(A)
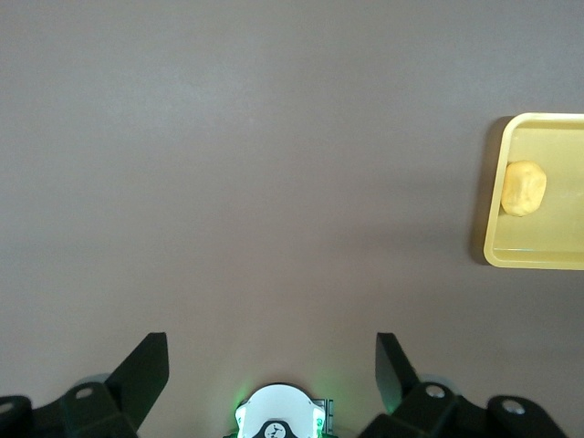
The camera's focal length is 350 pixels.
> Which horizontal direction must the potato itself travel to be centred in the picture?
Left.
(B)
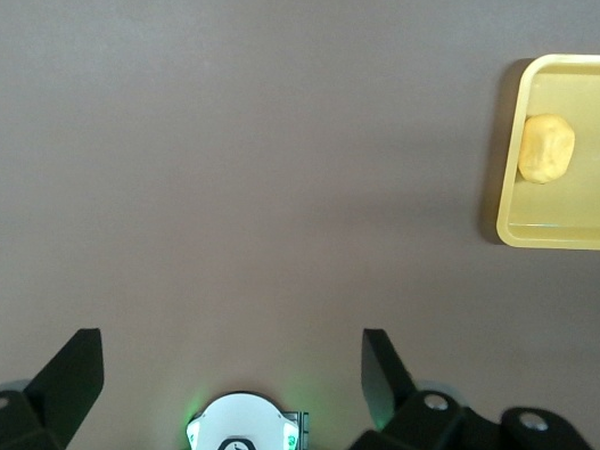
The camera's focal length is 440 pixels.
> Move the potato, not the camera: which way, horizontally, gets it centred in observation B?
Left.
